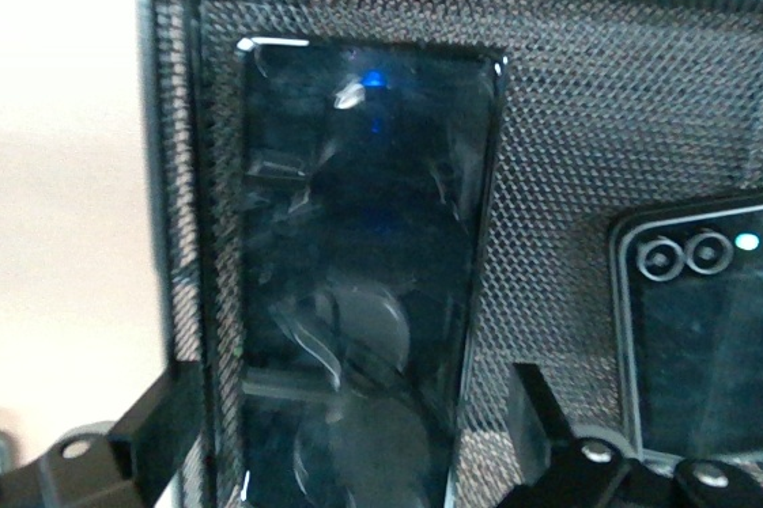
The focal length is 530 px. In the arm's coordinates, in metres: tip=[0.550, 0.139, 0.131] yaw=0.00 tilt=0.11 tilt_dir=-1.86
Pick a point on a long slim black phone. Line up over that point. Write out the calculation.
Long slim black phone: at (363, 264)
Going straight down, the gripper lands at: (369, 307)
Offset right in the image ≈ -0.002 m
Offset up in the image ≈ 0.019 m
Image right, in the arm's axes = (cos(yaw), sin(yaw)) = (cos(0.00), sin(0.00)) = (1.000, 0.000)
Image up, in the arm's axes = (-sin(yaw), cos(yaw)) = (0.000, 1.000)
Move = offset right × image right + offset up × image up = -0.002 × (1.000, 0.000) + 0.019 × (0.000, 1.000) = (-0.002, 0.019) m
Target = tip + move = (0.550, 0.139) + (-0.002, 0.019) = (0.548, 0.158) m
Length of the move = √((-0.002)² + 0.019²) = 0.019 m
Lined up to begin with (within 0.02 m)? 0.019 < 0.02, so yes
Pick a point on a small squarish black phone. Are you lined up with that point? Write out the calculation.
Small squarish black phone: at (731, 332)
Going straight down, the gripper lands at: (369, 307)
Offset right in the image ≈ 0.123 m
Offset up in the image ≈ 0.007 m, ignoring height (the point only appears below the landing spot because of the viewpoint)
Image right, in the arm's axes = (cos(yaw), sin(yaw)) = (cos(0.00), sin(0.00)) = (1.000, 0.000)
Image up, in the arm's axes = (-sin(yaw), cos(yaw)) = (0.000, 1.000)
Move = offset right × image right + offset up × image up = 0.123 × (1.000, 0.000) + 0.007 × (0.000, 1.000) = (0.123, 0.007) m
Target = tip + move = (0.550, 0.139) + (0.123, 0.007) = (0.673, 0.146) m
Length of the move = √(0.123² + 0.007²) = 0.123 m
Lined up (within 0.02 m)? 0.123 ≥ 0.02, so no
